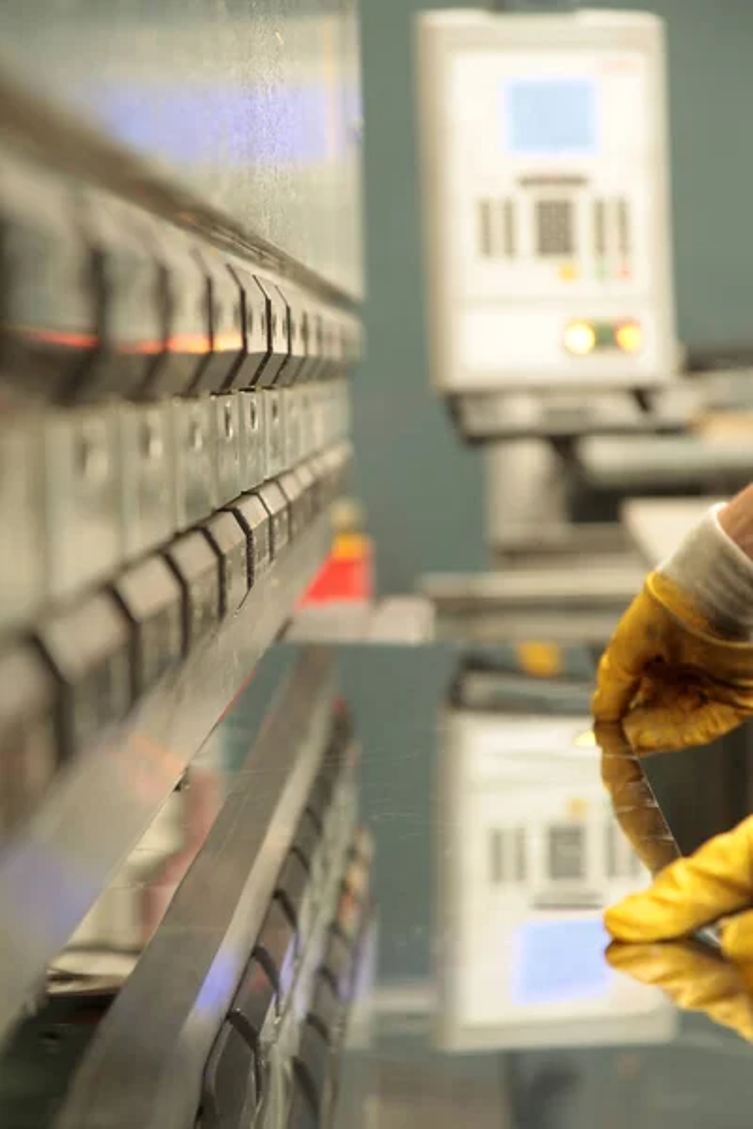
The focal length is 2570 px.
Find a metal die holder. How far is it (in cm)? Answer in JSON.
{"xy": [121, 298], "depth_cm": 164.5}
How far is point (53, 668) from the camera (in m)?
1.545
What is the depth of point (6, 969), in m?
1.643
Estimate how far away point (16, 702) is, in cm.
148.3
